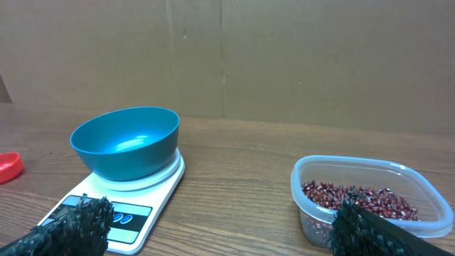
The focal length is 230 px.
true width of the blue bowl = 0.137 meters.
3D dist the glossy red scoop seen at 11,164 to the blue bowl seen at 124,143 = 0.199 meters.
